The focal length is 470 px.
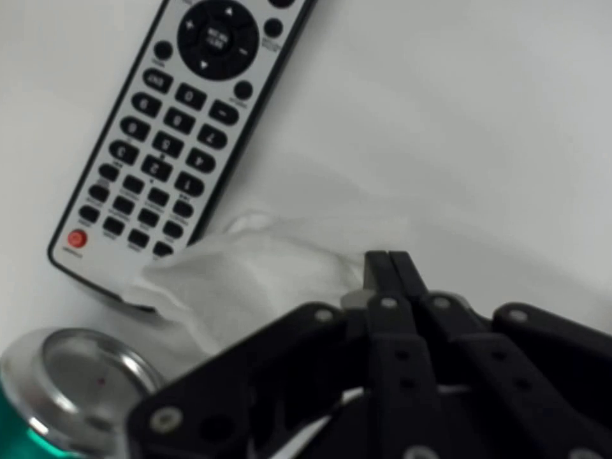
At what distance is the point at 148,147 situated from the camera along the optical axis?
17.4 cm

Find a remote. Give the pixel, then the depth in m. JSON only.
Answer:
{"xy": [163, 146], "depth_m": 0.173}

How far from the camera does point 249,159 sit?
7.68 inches

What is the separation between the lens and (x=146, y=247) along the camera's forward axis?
17.6cm

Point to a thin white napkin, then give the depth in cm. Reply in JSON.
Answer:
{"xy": [266, 267], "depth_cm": 17.9}

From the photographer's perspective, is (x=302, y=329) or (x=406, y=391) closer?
(x=406, y=391)

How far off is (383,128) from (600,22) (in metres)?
0.095

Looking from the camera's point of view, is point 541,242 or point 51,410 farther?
point 541,242

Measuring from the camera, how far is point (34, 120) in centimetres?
19.6

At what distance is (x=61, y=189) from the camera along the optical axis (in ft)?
0.646

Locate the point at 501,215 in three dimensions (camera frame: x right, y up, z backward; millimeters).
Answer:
(80, 6, -194)

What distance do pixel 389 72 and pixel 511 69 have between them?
0.162ft

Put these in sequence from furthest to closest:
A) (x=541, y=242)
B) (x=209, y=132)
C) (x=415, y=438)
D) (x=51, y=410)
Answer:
(x=541, y=242) > (x=209, y=132) > (x=51, y=410) > (x=415, y=438)

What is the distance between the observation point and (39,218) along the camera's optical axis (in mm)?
198

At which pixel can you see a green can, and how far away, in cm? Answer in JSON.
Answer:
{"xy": [36, 408], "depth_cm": 14.1}

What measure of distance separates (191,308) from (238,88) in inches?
3.33

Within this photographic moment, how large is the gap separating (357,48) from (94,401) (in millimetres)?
165

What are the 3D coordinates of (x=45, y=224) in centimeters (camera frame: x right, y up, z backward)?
(-11.1, 0.2, -19.8)

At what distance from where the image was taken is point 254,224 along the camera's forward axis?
19.3 centimetres

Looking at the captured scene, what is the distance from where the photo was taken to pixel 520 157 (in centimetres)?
19.2
